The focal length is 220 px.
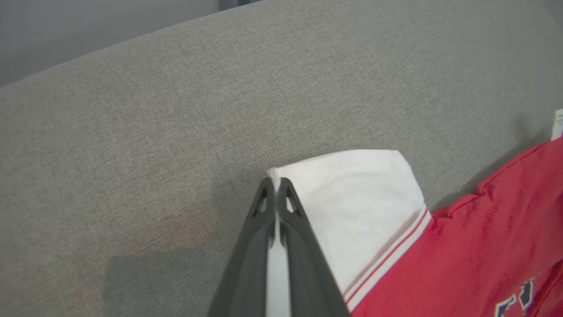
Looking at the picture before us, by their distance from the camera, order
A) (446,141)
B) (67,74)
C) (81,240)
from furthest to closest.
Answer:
(446,141)
(67,74)
(81,240)

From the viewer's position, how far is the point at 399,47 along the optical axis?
22.5cm

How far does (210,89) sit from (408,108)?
184 mm

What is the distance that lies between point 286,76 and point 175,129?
3.88 inches

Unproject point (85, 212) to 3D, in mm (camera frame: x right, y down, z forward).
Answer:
(-116, 26, 123)

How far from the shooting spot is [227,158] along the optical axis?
15.1cm

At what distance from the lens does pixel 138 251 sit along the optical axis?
126mm

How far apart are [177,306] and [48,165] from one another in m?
0.116

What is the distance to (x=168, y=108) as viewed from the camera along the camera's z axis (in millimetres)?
150

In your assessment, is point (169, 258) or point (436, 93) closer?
point (169, 258)

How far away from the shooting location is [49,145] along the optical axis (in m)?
0.127

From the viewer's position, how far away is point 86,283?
0.116 m

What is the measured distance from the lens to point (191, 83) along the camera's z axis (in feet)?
0.521

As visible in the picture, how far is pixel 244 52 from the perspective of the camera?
178mm

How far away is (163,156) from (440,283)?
8.57 inches

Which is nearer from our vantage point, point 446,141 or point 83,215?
point 83,215

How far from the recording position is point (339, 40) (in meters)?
0.207

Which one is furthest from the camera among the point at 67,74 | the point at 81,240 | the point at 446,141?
the point at 446,141

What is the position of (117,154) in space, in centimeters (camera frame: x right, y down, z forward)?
(-10.5, -0.9, 13.5)

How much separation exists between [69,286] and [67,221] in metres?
0.037

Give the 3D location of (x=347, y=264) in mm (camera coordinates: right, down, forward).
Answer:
(44, 64, 143)

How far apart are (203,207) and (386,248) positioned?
129 millimetres
